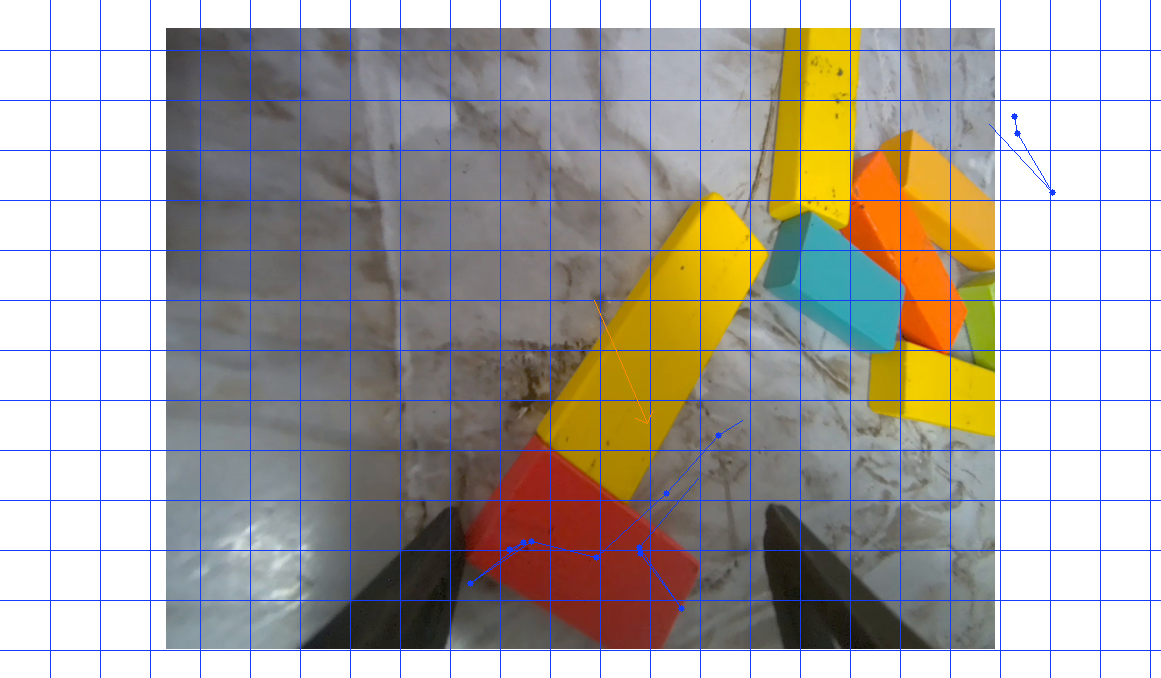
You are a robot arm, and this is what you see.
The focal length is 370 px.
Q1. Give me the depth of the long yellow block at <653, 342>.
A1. ~0.109 metres.

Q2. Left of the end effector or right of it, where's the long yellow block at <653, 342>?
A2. Right.

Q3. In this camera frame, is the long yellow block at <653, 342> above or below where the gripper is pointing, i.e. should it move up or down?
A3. Up.

